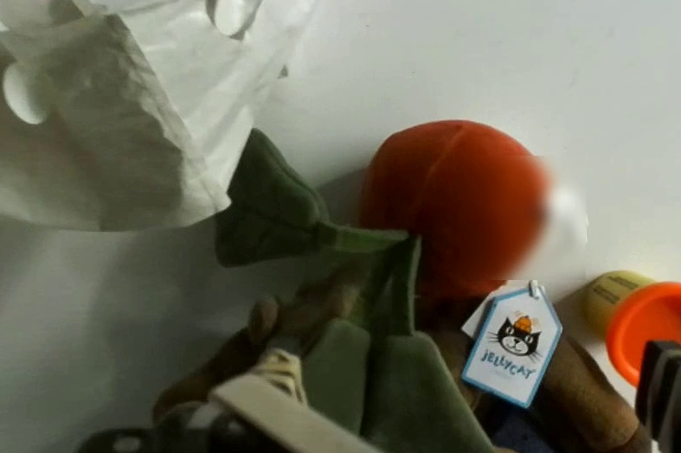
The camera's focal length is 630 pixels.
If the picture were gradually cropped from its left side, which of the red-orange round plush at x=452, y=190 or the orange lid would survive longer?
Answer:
the orange lid
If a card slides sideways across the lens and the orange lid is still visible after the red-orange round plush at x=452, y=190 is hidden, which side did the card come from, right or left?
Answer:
left
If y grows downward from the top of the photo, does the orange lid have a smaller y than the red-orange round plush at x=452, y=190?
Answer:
no
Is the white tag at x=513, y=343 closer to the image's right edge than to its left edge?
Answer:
yes
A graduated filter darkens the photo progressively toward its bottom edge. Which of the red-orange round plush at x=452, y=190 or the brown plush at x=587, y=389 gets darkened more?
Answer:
the brown plush
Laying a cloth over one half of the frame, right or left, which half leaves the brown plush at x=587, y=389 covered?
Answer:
right
